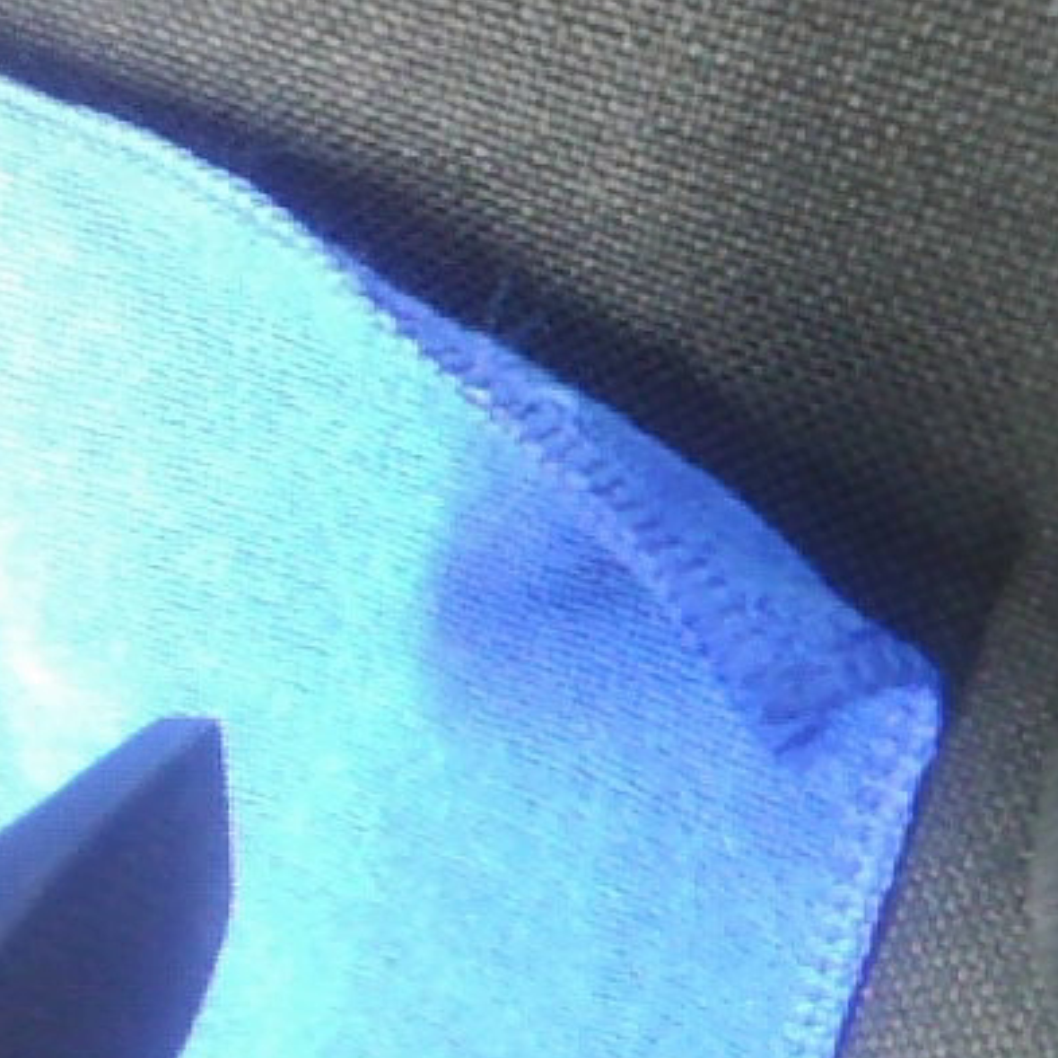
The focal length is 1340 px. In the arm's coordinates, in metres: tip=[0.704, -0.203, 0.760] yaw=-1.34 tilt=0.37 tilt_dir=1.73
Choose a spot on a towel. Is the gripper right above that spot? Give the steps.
Towel: at (184, 485)
Spot straight below the gripper: (667, 772)
Gap right in the picture ≈ -0.055 m
Gap up in the picture ≈ 0.021 m
Picture right, in the arm's axes = (cos(yaw), sin(yaw)) = (cos(-1.34), sin(-1.34)) = (0.229, -0.973)
Picture up, in the arm's axes = (-sin(yaw), cos(yaw)) = (0.973, 0.229)
Move = gap right × picture right + gap up × picture up = -0.055 × (0.229, -0.973) + 0.021 × (0.973, 0.229) = (0.008, 0.058) m
Goal = tip + move = (0.704, -0.203) + (0.008, 0.058) = (0.712, -0.145) m
Distance to move = √(0.008² + 0.058²) = 0.059 m
Lined up (within 0.02 m)? 0.059 ≥ 0.02, so no
